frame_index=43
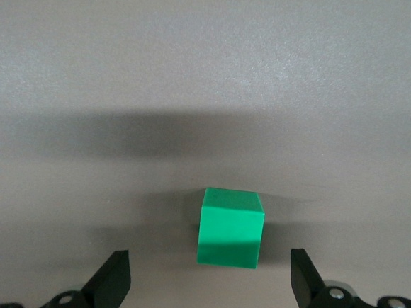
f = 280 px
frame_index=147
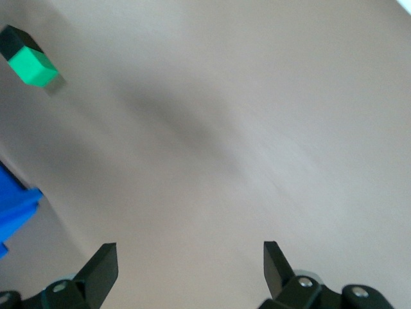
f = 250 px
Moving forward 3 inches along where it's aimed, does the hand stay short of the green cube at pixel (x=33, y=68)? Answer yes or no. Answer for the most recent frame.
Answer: yes
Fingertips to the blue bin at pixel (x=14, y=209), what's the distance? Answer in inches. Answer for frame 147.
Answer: approximately 12 inches
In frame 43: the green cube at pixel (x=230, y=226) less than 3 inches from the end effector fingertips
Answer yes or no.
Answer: yes
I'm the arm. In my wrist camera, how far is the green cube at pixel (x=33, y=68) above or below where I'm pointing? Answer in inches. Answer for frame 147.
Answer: 6 inches up
